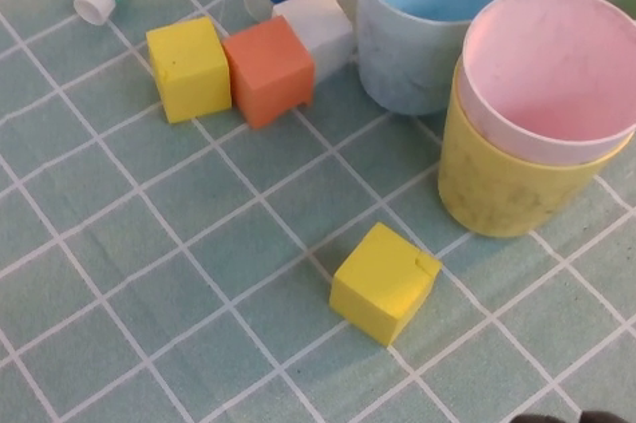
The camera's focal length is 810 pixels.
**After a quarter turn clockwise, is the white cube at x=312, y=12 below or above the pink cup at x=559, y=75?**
above

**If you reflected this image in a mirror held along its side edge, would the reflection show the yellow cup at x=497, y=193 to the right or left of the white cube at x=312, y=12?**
left

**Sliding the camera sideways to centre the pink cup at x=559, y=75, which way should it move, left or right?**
right

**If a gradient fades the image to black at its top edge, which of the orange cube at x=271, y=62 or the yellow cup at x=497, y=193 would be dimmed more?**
the orange cube

